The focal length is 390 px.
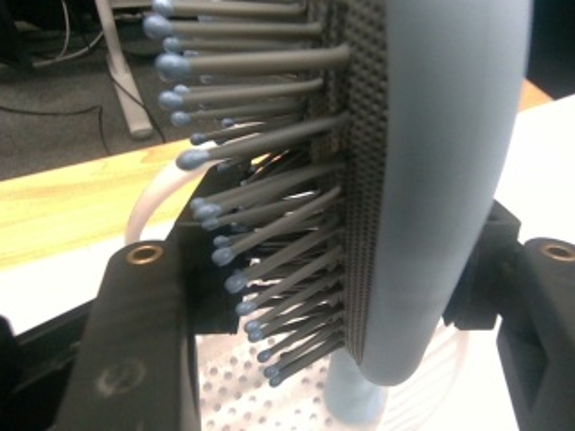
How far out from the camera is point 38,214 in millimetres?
293

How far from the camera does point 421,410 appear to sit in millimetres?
210

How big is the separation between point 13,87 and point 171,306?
1687mm

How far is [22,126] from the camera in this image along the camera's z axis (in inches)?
50.39

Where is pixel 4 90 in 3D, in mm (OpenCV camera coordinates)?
(-962, -426, 1381)

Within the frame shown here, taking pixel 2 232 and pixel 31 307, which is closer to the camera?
pixel 31 307

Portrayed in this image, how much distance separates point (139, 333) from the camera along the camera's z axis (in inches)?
2.33

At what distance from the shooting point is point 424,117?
4.7 cm

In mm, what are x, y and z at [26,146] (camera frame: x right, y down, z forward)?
(-795, -211, 1232)

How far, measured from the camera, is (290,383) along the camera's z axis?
21.0cm

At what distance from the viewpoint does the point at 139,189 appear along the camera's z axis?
31.5 cm

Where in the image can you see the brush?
(433, 180)

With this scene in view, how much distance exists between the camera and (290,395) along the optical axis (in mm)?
205

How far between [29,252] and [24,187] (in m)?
0.065

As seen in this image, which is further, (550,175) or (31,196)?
(550,175)

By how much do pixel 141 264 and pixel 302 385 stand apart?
0.521 feet

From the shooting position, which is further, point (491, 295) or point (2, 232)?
point (2, 232)

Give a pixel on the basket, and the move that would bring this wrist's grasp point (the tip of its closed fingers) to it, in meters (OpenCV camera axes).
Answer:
(227, 397), offset (-0.042, 0.099, 0.097)

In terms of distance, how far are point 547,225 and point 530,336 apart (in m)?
0.287
